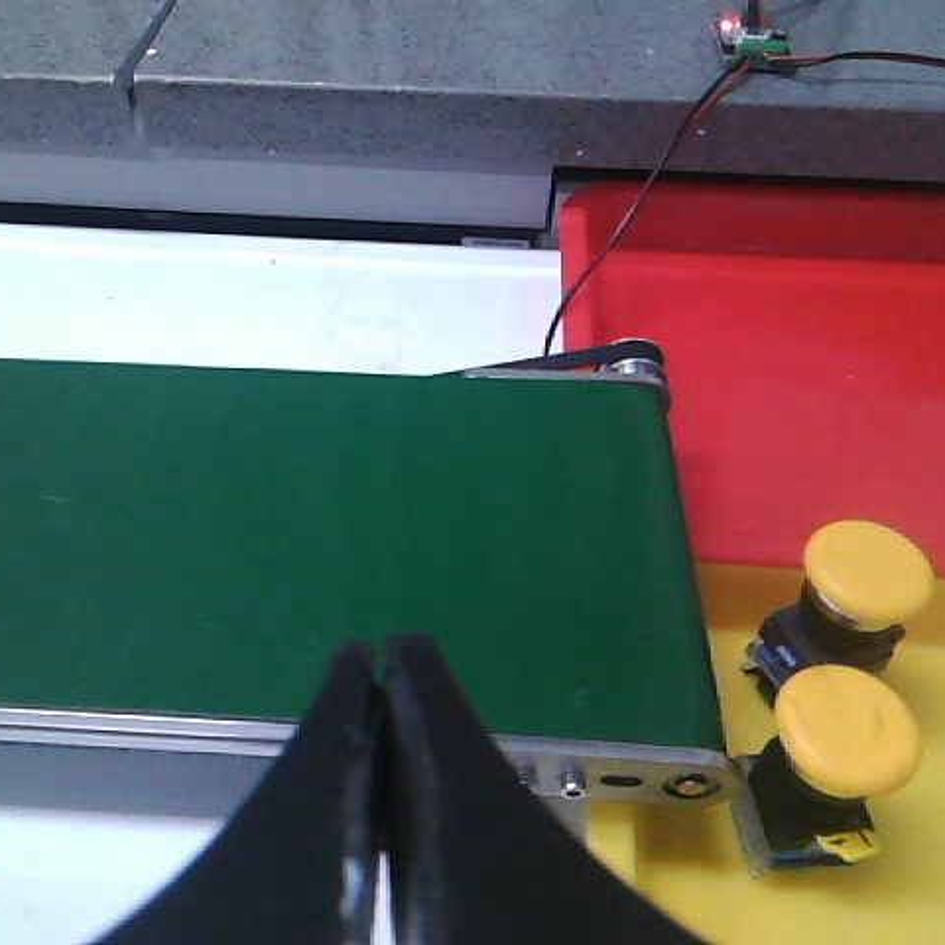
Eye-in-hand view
the red tray/the yellow button located at x=847, y=729 farther from lens ... The red tray
the yellow button located at x=847, y=729 width (real) ... 4 centimeters
